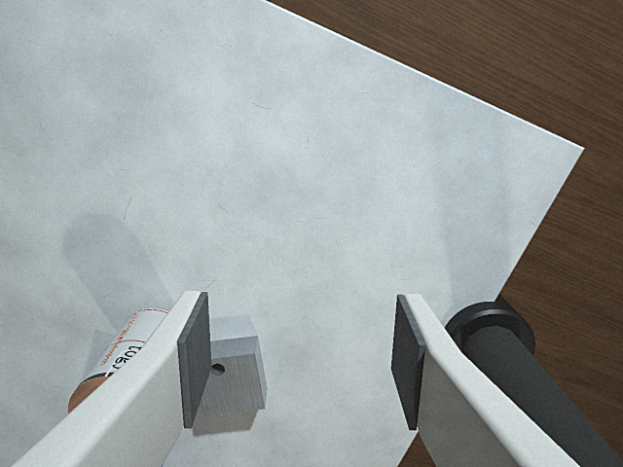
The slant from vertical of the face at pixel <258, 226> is 90°.
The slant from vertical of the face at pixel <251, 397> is 90°.
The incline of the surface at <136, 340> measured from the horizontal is 90°.
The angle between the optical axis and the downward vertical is 18°.
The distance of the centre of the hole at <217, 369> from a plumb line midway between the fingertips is 22 centimetres.
